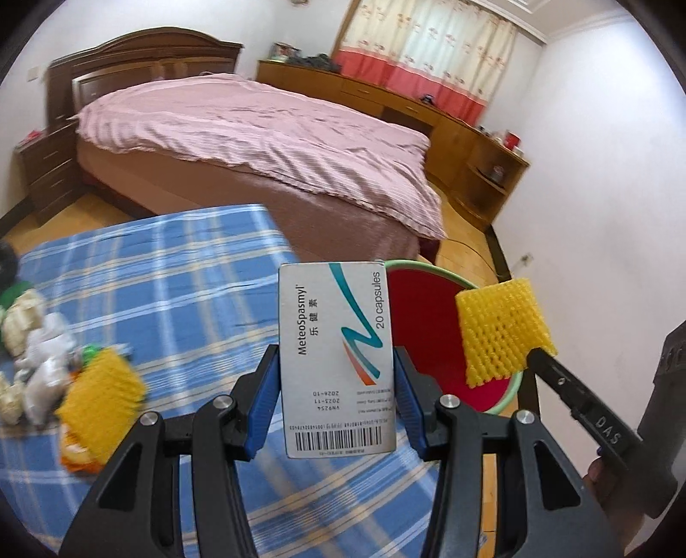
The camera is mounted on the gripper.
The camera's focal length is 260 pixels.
Prompt: distance from camera to the spot at pixel (425, 404), in centimeters? No need to be exact.
Response: 8

Prompt: distance from camera to the spot at pixel (314, 486), in centimeters? No need to be exact.
Response: 16

Prompt: distance from camera to the spot at pixel (423, 405), in centimeters? No need to be exact.
Response: 8

Prompt: distance from camera to the spot at pixel (311, 275), in centimeters? No need to be exact.
Response: 12

Prompt: distance from camera to the spot at pixel (218, 244), in centimeters? No need to be exact.
Response: 31

Prompt: distance from camera to the spot at pixel (368, 283), in centimeters? No need to be exact.
Response: 12

Prompt: Give me the direct distance from the spot at pixel (311, 275) to the spot at pixel (423, 405). Use centimeters. No need to be exact.
Response: 7

Prompt: What's the depth of the spot at pixel (399, 226) in this frame, in centimeters? No need to be exact.
Response: 71

